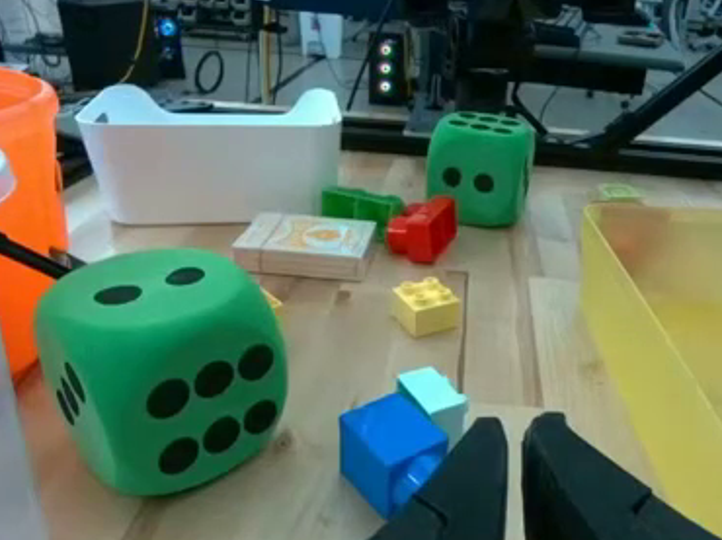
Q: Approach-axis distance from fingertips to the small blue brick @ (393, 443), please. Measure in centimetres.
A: 13.3 centimetres
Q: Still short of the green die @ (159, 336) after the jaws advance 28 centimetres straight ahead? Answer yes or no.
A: No
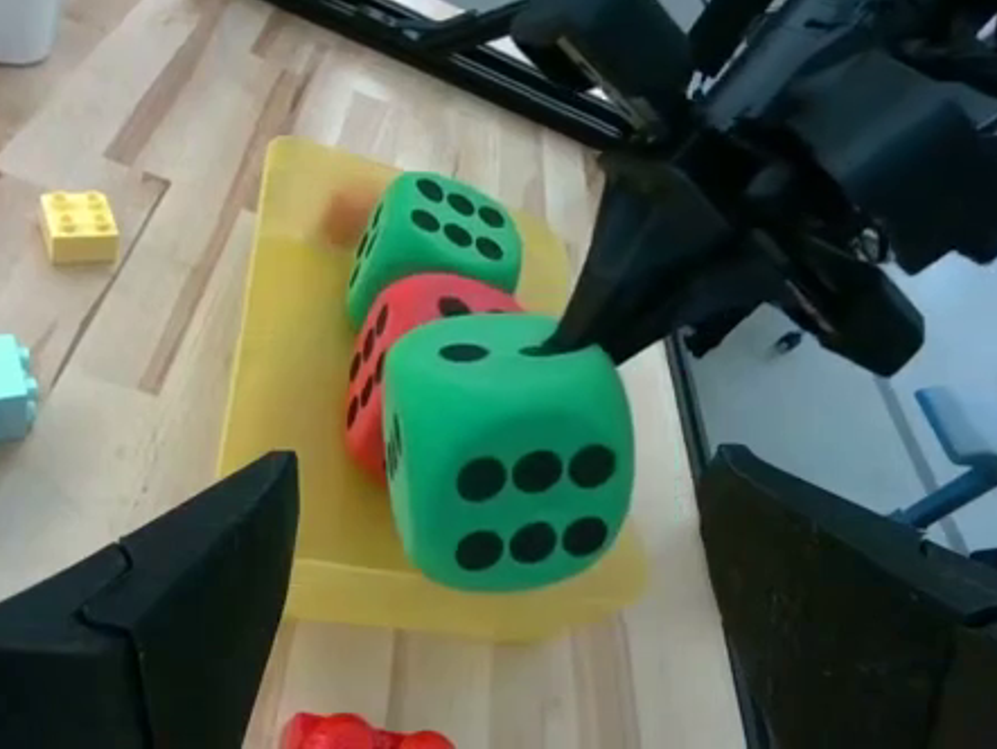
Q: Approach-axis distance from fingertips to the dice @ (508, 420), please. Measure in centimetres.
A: 11.8 centimetres
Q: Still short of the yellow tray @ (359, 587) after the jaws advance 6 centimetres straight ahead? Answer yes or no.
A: Yes
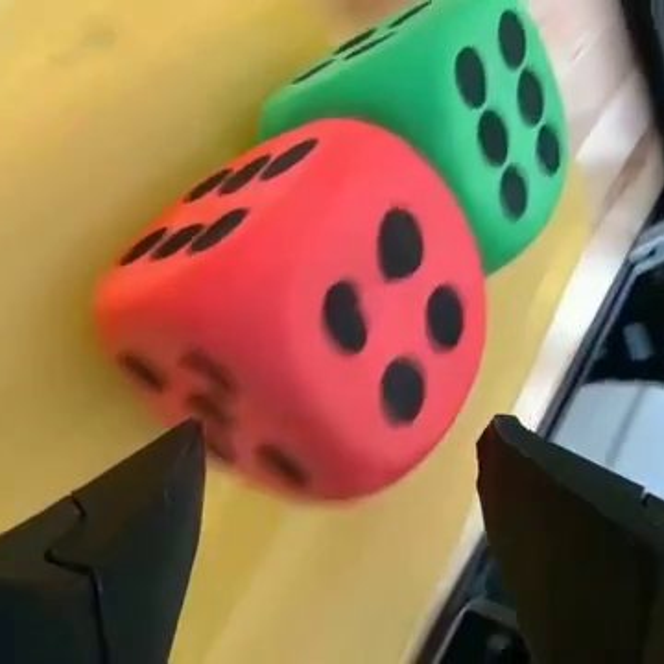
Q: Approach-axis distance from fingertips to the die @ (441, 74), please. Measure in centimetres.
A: 7.6 centimetres
